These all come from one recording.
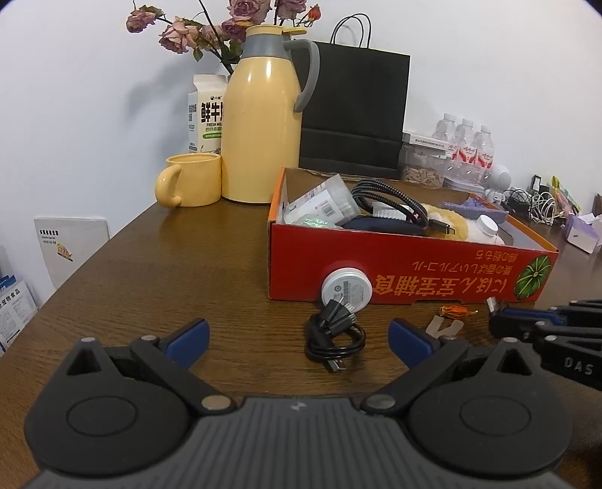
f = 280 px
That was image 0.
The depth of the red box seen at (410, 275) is 0.223 m.
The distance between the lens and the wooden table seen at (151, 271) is 0.260 m.
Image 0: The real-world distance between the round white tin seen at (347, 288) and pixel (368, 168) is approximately 0.427 m.
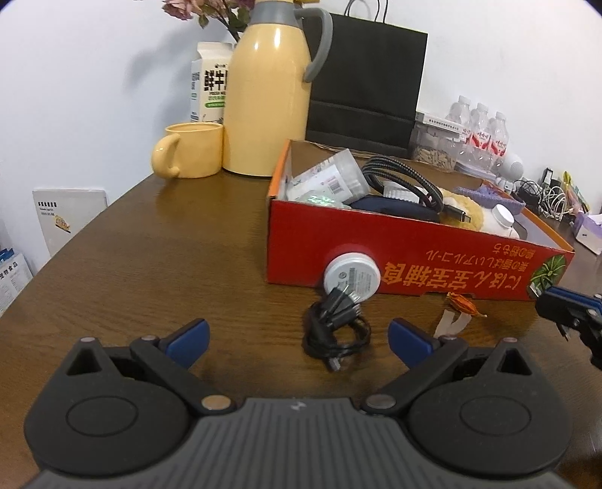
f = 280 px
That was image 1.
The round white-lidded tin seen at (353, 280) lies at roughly 0.194 m from the camera.
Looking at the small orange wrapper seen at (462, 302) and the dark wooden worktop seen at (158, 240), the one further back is the dark wooden worktop.
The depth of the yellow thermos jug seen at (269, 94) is 0.360 m.
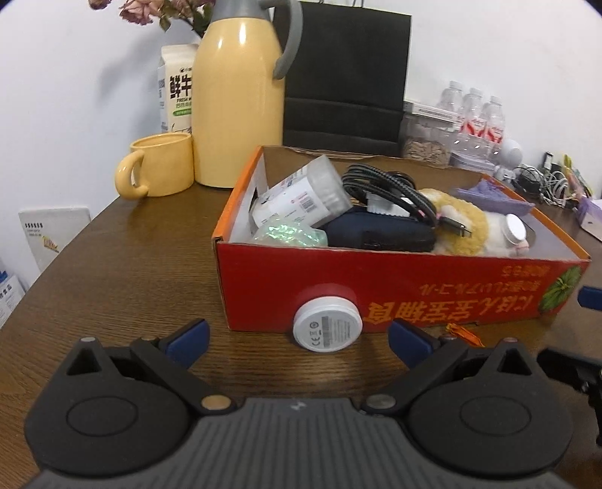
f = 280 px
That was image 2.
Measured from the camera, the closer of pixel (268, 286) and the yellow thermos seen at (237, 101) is pixel (268, 286).
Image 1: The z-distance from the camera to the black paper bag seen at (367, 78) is 0.465 m.
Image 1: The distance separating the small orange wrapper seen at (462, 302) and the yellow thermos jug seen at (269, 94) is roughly 0.360 m.
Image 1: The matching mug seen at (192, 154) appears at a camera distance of 0.379 m.
